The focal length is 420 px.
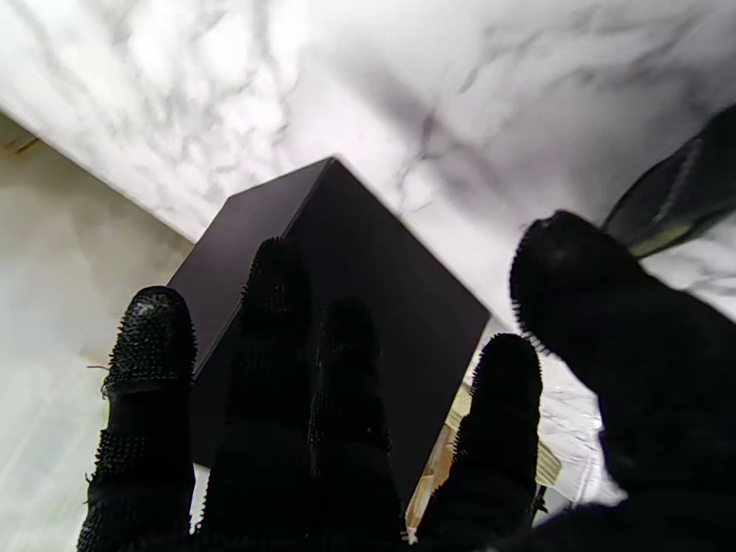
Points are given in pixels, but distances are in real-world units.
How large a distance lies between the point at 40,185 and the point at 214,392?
18.83 inches

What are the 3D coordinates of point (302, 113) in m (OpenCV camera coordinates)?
(-0.028, -0.069, 0.179)

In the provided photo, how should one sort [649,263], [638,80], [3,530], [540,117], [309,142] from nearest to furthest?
[638,80] → [540,117] → [649,263] → [309,142] → [3,530]

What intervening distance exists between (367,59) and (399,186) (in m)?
0.07

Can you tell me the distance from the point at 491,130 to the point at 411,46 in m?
0.04

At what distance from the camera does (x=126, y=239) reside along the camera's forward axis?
529mm

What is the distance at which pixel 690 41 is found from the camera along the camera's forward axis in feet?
0.31

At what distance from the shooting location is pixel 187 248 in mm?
581

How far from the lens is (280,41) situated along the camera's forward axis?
0.485ft

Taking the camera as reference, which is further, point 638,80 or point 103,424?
point 103,424

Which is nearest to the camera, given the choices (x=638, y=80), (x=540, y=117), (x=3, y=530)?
(x=638, y=80)

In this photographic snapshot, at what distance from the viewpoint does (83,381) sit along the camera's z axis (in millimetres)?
479

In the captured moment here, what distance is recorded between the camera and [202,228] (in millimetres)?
417

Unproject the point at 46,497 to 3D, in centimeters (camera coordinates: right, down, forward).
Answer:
(-37.0, 25.5, 44.7)

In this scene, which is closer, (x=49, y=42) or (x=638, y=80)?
(x=638, y=80)

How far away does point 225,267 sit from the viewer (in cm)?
21.0

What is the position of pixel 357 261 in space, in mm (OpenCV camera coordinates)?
(-5, -7, 201)

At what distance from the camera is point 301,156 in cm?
21.0

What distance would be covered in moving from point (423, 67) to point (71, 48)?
20.8 cm

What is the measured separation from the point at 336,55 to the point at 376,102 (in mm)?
21

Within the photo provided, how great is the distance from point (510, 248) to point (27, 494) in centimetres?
57.1

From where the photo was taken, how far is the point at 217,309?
0.19 metres

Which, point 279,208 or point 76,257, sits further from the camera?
point 76,257
